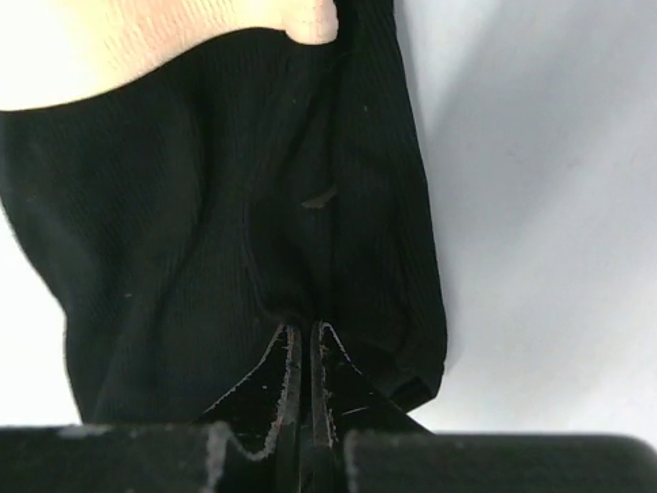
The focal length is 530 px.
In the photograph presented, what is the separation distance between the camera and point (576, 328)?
0.496 feet

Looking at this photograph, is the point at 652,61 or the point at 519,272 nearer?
the point at 652,61

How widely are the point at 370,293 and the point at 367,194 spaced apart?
30mm

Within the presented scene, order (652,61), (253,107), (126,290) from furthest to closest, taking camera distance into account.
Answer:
(126,290)
(253,107)
(652,61)

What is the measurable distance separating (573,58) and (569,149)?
2.2cm

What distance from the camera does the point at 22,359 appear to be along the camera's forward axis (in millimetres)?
241

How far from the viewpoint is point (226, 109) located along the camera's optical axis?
15.1 cm

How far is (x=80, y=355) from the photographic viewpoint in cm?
19.9

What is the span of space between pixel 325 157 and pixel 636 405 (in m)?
0.114

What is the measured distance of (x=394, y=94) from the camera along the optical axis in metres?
0.141

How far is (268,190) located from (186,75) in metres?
0.039

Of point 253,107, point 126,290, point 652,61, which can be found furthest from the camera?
point 126,290

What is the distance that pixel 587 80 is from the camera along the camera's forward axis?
0.429 feet

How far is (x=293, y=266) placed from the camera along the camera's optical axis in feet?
0.521

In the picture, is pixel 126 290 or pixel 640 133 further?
pixel 126 290

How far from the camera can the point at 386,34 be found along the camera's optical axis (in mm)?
137

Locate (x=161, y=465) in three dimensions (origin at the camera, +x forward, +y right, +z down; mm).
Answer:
(33, -11, 14)

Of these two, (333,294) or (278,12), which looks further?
(333,294)

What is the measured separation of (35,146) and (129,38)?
0.059m

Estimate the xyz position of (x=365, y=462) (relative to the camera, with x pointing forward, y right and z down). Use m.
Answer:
(0.034, 0.002, 0.014)

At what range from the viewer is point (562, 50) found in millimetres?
130

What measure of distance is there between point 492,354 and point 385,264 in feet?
0.145

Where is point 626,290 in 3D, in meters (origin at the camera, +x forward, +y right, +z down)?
(0.143, 0.080, 0.012)
